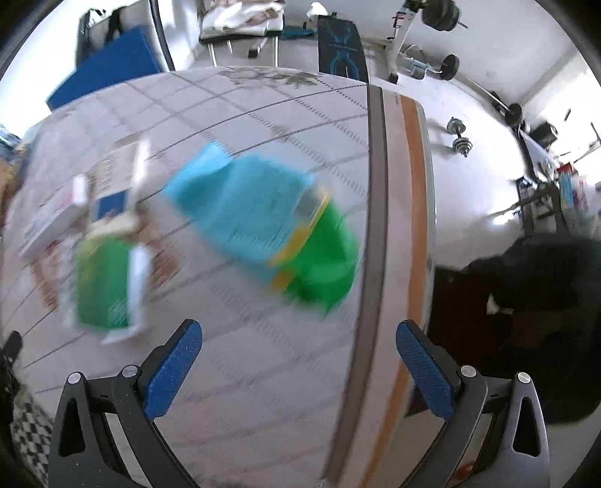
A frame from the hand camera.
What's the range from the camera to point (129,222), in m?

The depth is 0.201 metres.

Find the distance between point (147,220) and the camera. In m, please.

0.225 metres.

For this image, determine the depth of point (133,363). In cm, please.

Approximately 19.9 centimetres.

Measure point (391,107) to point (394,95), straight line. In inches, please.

I'd say 1.3 inches.

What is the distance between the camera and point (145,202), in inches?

9.0 inches.

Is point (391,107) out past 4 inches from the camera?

Yes

